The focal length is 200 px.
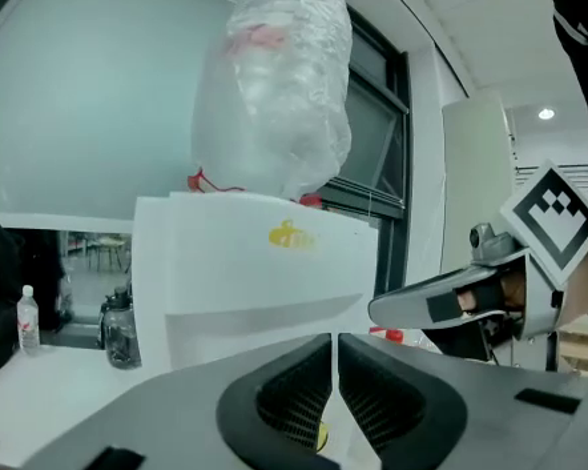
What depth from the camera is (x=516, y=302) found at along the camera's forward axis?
0.289 feet

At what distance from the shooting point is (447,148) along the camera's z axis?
1.113m

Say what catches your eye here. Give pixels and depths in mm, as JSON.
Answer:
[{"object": "dispenser", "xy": [253, 284], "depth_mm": 206}]

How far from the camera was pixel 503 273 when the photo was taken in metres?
0.094

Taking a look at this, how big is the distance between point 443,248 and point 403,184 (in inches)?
22.56

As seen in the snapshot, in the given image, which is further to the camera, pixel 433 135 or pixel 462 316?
pixel 433 135

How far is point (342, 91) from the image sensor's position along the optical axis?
31.7 centimetres

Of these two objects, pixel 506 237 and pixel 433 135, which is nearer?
pixel 506 237

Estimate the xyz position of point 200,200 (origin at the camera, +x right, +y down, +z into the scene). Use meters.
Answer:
(-0.086, -0.031, 0.181)

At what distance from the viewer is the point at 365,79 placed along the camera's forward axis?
110.4 cm

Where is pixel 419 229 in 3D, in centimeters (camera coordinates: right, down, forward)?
(89.8, -4.2, 126.3)

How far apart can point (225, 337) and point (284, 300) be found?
0.291 ft

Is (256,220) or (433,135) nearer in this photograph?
(256,220)

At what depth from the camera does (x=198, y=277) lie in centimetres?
18.1

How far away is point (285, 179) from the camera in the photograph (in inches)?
11.28

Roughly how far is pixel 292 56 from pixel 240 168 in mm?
177

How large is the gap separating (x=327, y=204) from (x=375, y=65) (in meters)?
1.542

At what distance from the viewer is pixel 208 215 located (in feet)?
0.604
